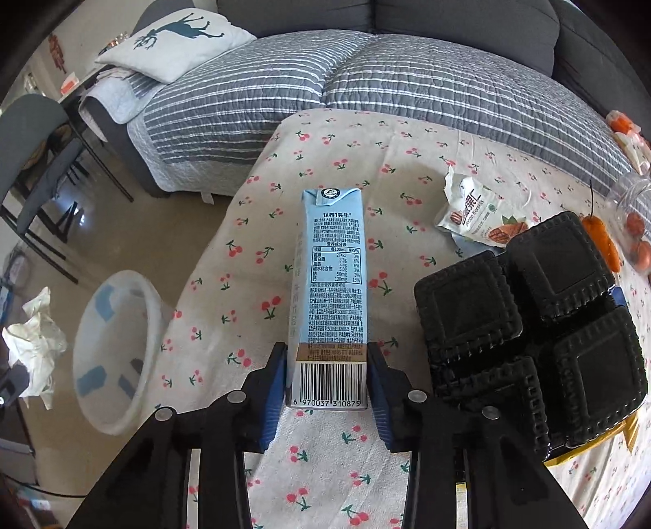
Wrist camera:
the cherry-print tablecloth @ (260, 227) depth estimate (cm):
20.2
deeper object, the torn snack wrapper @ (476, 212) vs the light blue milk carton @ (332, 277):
torn snack wrapper
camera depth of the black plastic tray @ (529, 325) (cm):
7.9
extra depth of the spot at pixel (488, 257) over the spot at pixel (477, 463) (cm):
5.3
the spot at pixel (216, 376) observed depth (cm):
15.2
